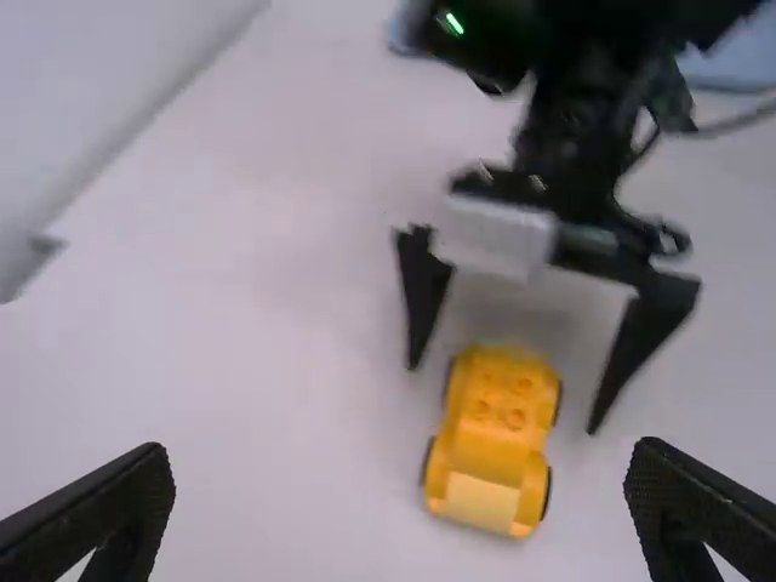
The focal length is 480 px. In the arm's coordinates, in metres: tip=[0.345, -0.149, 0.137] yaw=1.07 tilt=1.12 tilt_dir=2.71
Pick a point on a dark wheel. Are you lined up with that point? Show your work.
Dark wheel: at (548, 494)
Where the gripper would land if lowered straight down: (448, 581)
Offset right in the picture ≈ 0.054 m
Offset up in the picture ≈ 0.036 m
Picture right, in the arm's axes = (cos(yaw), sin(yaw)) = (cos(1.07), sin(1.07)) = (0.480, 0.877)
Picture up, in the arm's axes = (-sin(yaw), cos(yaw)) = (-0.877, 0.480)
Move = offset right * picture right + offset up * picture up = 0.054 * (0.480, 0.877) + 0.036 * (-0.877, 0.480) = (-0.006, 0.065) m
Goal = tip + move = (0.345, -0.149) + (-0.006, 0.065) = (0.339, -0.084) m
Distance to move = sqrt((-0.006)^2 + 0.065^2) = 0.065 m
Lined up (within 0.02 m)? 0.065 >= 0.02, so no
